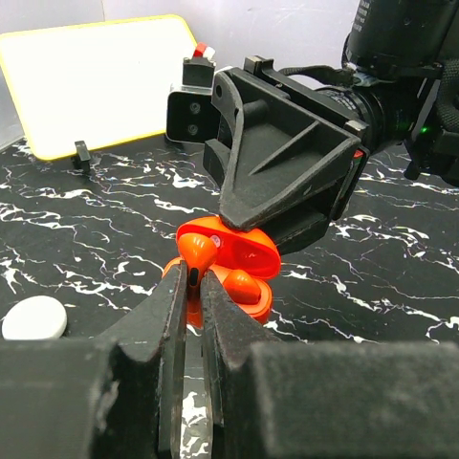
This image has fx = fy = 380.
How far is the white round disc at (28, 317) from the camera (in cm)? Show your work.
Real span ≈ 4.9 cm
Edges: (4, 317), (66, 317)
Span in the image = 66 − 4 = 62 px
Depth = focal length × real span / span in the image = 380 × 4.9 / 62 = 30.0 cm
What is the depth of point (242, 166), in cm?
18.6
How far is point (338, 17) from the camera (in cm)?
54.7
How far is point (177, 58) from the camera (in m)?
0.591
